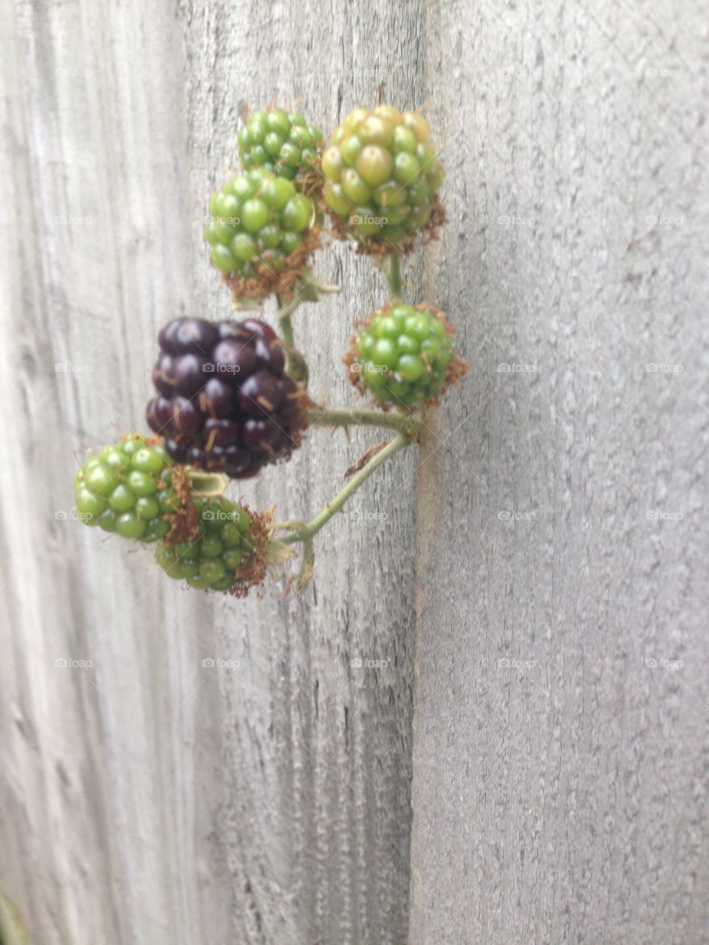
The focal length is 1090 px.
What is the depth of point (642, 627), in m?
0.15
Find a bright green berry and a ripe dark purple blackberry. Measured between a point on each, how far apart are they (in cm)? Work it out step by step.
Bright green berry: at (382, 175), depth ≈ 12.8 cm
Ripe dark purple blackberry: at (225, 396), depth ≈ 12.8 cm
Offset across the image ≈ 3.2 cm
Depth offset = 12.8 - 12.8 = 0.0 cm
Distance = sqrt(offset across the image^2 + depth offset^2) = sqrt(3.2^2 + 0.0^2) = 3.2 cm
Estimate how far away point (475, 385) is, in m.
0.16
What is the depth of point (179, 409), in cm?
12.7
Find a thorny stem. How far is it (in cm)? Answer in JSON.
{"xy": [348, 490], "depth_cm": 15.2}
